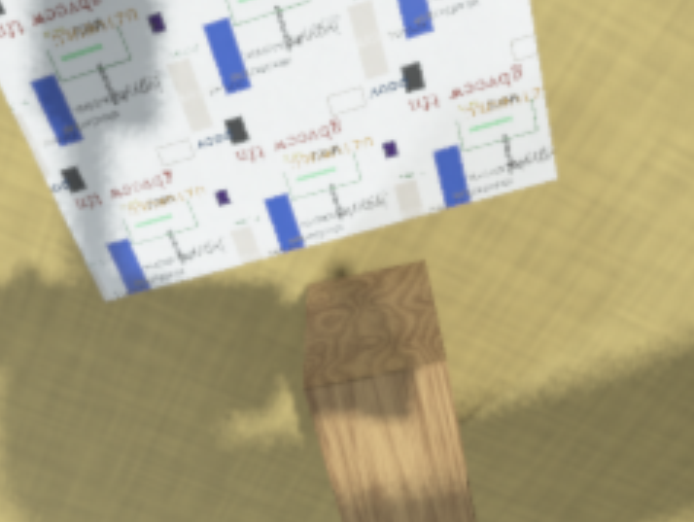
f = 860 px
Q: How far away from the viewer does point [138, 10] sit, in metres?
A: 0.345
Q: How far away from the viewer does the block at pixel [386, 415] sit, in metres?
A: 0.326
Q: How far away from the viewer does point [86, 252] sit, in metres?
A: 0.389
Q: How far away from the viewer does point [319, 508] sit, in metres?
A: 0.458
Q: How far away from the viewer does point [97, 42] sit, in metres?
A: 0.350
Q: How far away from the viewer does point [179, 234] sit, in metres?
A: 0.386
